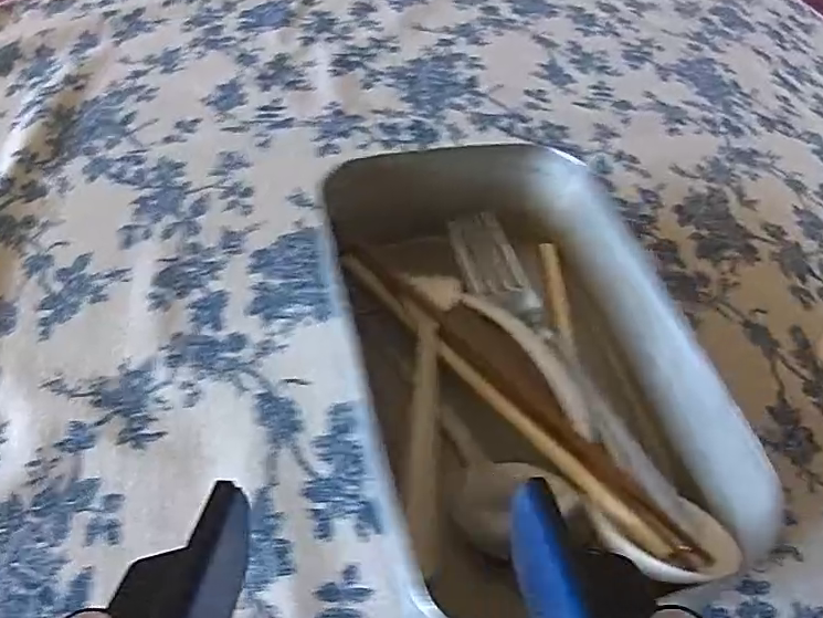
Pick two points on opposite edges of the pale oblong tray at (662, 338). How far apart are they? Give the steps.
Physical size ≈ 13.3 cm
Edge pixels: (366, 430), (708, 358)
Size in the image = √((708 − 366)² + (430 − 358)²) = 349 px
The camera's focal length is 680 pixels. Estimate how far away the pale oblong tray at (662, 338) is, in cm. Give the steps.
Depth = focal length × physical size ÷ size in the image = 680 × 13.3 ÷ 349 = 25.9 cm
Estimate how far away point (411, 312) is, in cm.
28.3
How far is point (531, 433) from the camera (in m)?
0.241
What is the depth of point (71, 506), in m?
0.237
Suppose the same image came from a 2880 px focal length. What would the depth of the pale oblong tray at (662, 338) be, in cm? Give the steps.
Depth = focal length × physical size ÷ size in the image = 2880 × 13.3 ÷ 349 = 109.8 cm
